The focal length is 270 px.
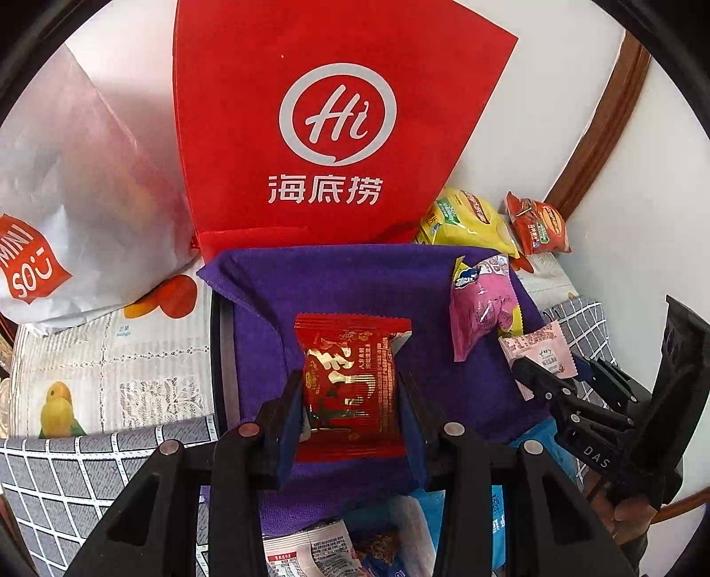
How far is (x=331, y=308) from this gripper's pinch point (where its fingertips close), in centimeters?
12.2

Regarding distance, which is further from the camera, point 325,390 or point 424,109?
point 424,109

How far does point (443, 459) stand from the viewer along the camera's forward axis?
0.066 meters

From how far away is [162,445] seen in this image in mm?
61

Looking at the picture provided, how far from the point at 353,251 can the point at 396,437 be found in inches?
7.28

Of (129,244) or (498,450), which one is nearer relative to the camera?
(498,450)

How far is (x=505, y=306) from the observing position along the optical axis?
223 millimetres

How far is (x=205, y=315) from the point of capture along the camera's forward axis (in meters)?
0.220

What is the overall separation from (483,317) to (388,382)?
6.14 inches

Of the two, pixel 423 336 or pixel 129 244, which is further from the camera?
pixel 423 336

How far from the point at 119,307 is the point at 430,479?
27.9 cm

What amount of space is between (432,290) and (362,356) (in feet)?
0.642

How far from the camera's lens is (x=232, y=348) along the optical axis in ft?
0.648

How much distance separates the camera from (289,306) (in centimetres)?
23.7

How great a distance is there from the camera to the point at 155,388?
0.562 feet

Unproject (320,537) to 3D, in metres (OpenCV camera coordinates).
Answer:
(-0.018, 0.140, 0.122)

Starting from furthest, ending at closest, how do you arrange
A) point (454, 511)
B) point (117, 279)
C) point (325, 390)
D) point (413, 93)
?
point (117, 279) → point (413, 93) → point (325, 390) → point (454, 511)

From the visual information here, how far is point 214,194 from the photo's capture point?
0.588 feet

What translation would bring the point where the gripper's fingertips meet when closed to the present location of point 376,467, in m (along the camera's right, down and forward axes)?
(0.019, 0.081, 0.044)

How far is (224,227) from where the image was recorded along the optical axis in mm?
210

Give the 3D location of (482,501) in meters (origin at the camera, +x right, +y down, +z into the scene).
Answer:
(0.030, 0.044, 0.045)

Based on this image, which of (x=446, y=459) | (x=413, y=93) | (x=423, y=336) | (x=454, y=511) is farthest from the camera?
(x=423, y=336)

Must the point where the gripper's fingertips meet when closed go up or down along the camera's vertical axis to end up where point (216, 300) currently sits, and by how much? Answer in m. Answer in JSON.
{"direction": "up", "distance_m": 0.041}

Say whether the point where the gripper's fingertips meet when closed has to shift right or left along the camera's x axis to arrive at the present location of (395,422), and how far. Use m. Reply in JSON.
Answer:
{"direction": "right", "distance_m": 0.019}

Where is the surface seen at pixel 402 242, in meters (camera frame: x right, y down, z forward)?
(0.056, -0.071, 0.284)

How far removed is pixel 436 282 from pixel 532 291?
0.189 metres

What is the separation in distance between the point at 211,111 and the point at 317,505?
0.250 metres
